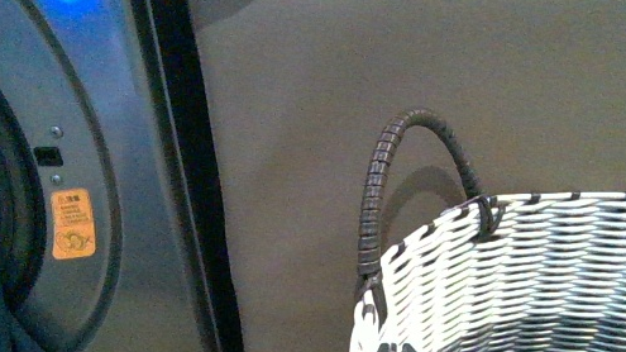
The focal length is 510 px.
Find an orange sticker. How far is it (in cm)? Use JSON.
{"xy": [72, 214], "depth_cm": 40.8}
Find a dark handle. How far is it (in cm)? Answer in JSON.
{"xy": [421, 117], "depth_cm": 31.4}
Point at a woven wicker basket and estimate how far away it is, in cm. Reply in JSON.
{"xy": [578, 318], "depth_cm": 45.7}
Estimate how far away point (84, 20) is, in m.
0.33
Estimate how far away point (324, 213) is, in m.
0.42
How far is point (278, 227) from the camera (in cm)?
42.7
